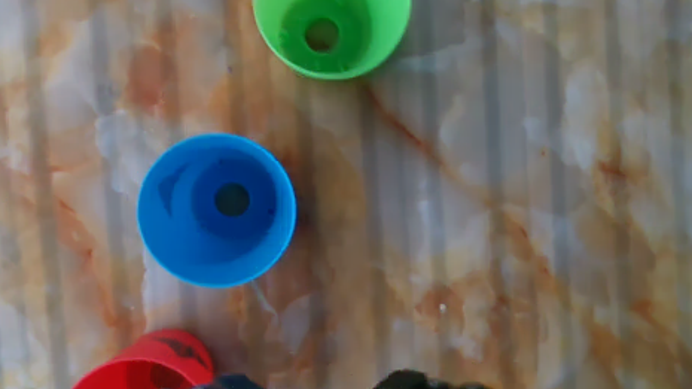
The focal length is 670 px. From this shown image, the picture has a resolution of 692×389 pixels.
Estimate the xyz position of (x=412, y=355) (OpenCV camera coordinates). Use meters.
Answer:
(0.042, 0.102, 0.426)

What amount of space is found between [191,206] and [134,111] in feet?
0.238

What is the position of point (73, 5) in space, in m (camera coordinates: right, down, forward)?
(-0.162, -0.112, 0.398)

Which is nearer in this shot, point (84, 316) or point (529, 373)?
point (84, 316)

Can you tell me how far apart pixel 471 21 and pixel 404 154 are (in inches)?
3.60

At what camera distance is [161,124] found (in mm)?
405

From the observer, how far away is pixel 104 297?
1.335ft

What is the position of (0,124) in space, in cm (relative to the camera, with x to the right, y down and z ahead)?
(-20.5, -4.1, 39.7)

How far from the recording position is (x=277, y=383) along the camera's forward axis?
1.377ft

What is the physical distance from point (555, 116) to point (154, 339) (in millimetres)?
278

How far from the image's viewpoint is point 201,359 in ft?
1.229

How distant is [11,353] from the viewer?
0.404m

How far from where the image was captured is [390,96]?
416 mm

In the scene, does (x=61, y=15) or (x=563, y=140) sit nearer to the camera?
(x=61, y=15)

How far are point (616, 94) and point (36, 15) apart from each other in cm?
35.7

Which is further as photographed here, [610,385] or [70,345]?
[610,385]

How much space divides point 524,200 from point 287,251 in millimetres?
152

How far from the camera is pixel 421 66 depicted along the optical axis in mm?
417

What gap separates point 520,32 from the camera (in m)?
0.421

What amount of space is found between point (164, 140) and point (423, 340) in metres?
0.203

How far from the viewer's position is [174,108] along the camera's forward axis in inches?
15.97
